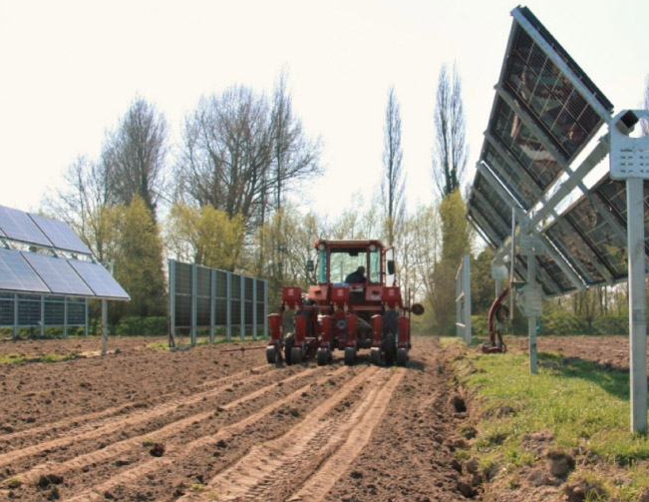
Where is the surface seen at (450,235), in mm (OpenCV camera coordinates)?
(6673, -847, 36590)

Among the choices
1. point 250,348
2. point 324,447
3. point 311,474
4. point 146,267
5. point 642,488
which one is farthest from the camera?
point 146,267

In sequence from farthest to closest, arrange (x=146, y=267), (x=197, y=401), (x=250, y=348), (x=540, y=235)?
(x=146, y=267) → (x=250, y=348) → (x=540, y=235) → (x=197, y=401)

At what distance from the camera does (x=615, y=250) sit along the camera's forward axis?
34.2ft

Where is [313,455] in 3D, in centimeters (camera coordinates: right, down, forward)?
(-9, 173, 586)

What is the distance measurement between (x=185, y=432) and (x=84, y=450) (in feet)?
3.61

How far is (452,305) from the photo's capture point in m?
36.3

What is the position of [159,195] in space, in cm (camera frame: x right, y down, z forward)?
(-1049, -354, 4428)

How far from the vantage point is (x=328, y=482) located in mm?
4970

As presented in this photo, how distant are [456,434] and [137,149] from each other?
41374 millimetres

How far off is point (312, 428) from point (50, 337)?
20809mm

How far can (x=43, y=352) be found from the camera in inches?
669

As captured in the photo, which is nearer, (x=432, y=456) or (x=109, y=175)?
(x=432, y=456)

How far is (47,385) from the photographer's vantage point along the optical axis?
33.4 ft

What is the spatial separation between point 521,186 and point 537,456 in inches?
351

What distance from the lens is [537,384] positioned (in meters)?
8.45

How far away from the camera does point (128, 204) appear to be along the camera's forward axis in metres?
44.3

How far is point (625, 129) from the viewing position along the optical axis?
20.4ft

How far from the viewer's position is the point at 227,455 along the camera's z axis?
5797 millimetres

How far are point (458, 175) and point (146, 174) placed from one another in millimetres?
19701

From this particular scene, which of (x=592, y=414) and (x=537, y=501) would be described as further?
(x=592, y=414)

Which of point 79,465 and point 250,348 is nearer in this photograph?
point 79,465

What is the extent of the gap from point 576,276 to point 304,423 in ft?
24.1
